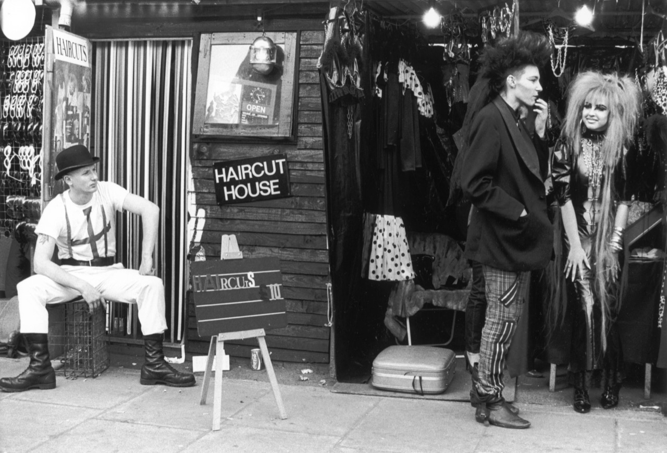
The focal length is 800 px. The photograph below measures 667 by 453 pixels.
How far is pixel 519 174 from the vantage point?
14.9 feet

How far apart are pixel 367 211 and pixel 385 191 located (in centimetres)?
22

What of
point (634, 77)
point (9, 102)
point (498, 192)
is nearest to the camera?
point (498, 192)

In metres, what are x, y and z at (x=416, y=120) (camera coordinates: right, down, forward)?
(0.63, -0.80, 6.08)

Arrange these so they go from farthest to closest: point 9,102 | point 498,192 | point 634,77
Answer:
point 9,102, point 634,77, point 498,192

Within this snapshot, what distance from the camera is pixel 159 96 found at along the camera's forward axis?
664cm

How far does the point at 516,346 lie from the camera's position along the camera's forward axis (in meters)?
5.48

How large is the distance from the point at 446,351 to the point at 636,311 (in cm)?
134

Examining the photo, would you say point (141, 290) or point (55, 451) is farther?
point (141, 290)

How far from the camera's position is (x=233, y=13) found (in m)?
6.30

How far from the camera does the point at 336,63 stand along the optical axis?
529cm

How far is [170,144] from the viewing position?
6668mm

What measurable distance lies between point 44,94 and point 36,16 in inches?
54.5

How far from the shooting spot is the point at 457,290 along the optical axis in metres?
6.62

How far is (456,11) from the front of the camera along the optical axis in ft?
18.9

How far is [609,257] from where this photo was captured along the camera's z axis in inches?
203

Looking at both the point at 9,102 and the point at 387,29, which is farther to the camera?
the point at 9,102

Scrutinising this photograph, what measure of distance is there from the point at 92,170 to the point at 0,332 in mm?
1871

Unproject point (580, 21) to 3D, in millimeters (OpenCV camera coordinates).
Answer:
(1656, -1375, 5355)

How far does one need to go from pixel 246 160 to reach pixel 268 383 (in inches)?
68.5

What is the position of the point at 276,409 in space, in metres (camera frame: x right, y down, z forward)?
(-0.38, 1.21, 5.27)

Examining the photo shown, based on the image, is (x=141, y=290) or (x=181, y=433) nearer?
(x=181, y=433)

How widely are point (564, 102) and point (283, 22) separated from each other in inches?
87.9
